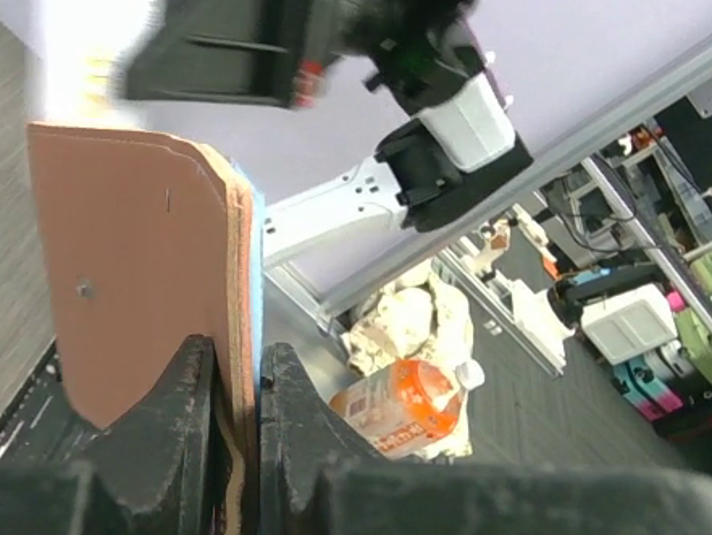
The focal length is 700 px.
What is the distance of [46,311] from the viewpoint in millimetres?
642

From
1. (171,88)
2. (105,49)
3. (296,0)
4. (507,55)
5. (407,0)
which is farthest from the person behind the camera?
(507,55)

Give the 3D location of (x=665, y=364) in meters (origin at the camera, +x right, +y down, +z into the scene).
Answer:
(1.866, 0.593, 4.613)

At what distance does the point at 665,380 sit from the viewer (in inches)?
182.38

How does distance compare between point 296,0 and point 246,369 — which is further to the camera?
point 296,0

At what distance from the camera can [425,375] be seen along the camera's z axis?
0.828 metres

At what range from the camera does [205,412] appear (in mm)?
97

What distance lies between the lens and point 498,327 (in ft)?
5.090

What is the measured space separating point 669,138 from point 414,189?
1.595 feet

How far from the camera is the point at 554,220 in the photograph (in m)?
1.042

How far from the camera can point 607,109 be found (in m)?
0.830

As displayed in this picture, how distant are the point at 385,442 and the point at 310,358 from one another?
6.45 inches

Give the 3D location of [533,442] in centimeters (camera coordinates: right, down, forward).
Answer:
(80.2, 80.7, 339.6)

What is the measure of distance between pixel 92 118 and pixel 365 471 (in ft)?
0.777

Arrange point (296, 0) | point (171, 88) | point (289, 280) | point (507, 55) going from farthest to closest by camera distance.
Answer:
point (289, 280), point (507, 55), point (296, 0), point (171, 88)

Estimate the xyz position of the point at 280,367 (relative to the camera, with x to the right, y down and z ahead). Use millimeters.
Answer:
(-13, 17, 119)

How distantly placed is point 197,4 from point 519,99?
63.1cm

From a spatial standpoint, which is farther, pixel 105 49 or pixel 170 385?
pixel 105 49

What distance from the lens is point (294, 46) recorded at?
0.294 m

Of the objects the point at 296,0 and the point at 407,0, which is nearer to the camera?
the point at 296,0

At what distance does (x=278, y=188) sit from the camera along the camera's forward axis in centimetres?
93.1

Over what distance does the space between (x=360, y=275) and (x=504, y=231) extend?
0.541 metres

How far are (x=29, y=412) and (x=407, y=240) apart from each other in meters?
0.547
